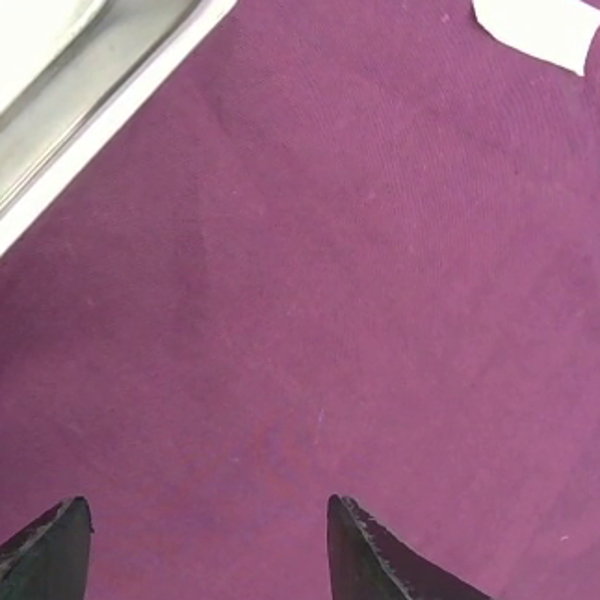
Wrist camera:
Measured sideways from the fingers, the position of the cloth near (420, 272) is seventy-one millimetres to the right.
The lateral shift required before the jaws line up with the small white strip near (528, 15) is one hundred ten millimetres to the right.
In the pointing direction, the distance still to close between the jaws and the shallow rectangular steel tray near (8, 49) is eighty-three millimetres.
